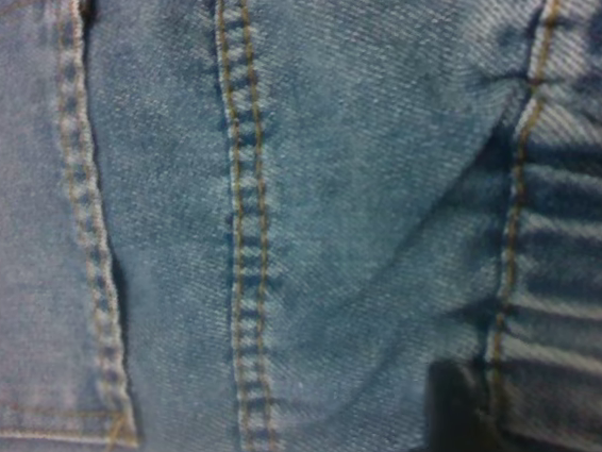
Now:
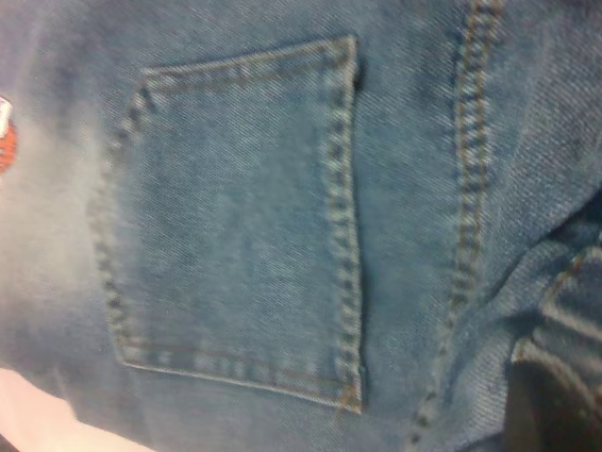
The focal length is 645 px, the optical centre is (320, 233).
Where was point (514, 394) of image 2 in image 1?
on the gripper
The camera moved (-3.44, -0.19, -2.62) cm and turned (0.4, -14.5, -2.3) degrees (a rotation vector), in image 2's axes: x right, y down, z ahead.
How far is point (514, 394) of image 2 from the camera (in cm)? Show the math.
Match in image 1: it moves with the camera, so can't triangulate
Estimated depth ~ 11.0 cm
